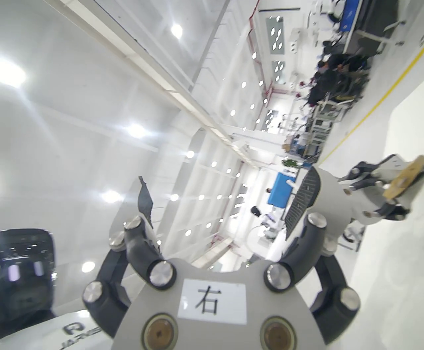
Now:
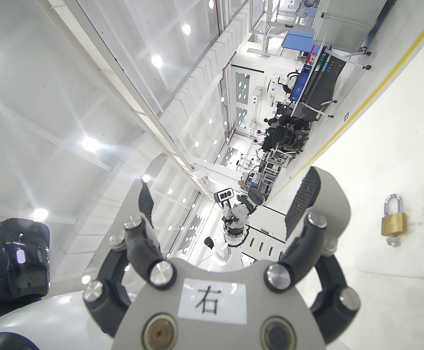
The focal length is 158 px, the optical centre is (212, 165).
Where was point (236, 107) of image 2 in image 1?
[272, 61]
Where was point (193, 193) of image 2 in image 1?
[237, 163]
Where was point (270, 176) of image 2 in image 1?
[320, 135]
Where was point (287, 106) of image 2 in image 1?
[337, 42]
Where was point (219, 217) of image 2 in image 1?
[264, 185]
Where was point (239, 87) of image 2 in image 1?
[272, 36]
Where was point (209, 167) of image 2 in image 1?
[249, 135]
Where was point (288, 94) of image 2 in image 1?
[336, 24]
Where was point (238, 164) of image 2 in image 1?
[280, 127]
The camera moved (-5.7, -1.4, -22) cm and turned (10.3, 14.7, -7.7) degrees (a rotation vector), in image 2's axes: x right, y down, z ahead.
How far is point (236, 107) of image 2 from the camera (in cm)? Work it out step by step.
Match in image 1: (272, 61)
Lens distortion: small
Corrected for the turn = (272, 61) rotated by (-10.3, -14.7, 7.7) degrees = (235, 108)
Shift in x = 235 − 236 = -1 px, too small to triangulate
Depth by eye ≈ 700.7 cm
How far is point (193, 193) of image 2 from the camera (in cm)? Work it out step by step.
Match in image 1: (237, 163)
Lens distortion: small
Corrected for the turn = (237, 163) rotated by (-10.3, -14.7, 7.7) degrees = (194, 192)
Shift in x = 194 − 193 = 1 px, too small to triangulate
Depth by eye ≈ 702.8 cm
